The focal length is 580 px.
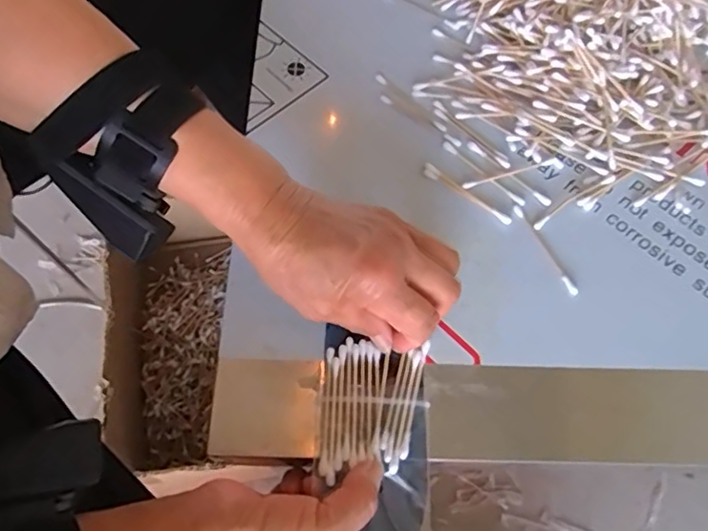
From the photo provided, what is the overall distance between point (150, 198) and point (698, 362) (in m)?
0.344

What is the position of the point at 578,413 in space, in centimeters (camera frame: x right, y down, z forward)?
(13.4, 8.8, 34.5)

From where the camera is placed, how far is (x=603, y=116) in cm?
42.8

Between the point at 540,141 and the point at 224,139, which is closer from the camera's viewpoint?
the point at 224,139

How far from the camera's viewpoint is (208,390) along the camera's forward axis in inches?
29.74

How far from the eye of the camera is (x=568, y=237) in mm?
396

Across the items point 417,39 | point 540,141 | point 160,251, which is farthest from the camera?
point 160,251

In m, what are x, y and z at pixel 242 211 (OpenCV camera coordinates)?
(-0.060, -0.029, 0.309)

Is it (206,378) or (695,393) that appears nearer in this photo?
(695,393)

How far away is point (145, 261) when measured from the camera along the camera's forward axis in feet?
2.817

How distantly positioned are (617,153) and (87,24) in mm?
349

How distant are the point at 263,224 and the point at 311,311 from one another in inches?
2.17

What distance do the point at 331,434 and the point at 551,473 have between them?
0.534m

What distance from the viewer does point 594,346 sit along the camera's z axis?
14.26 inches

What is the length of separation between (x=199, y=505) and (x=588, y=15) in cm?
40.6

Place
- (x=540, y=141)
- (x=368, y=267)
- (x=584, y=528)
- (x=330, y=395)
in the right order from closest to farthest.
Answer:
(x=368, y=267) < (x=330, y=395) < (x=540, y=141) < (x=584, y=528)

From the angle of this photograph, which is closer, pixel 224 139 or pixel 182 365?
pixel 224 139

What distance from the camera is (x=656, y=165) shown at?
1.361 ft

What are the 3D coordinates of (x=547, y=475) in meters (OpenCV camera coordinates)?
(0.254, 0.274, 0.758)

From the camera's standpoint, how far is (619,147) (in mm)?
423

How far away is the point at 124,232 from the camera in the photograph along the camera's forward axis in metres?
0.328

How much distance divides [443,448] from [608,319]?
5.31 inches

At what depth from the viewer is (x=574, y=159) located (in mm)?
420
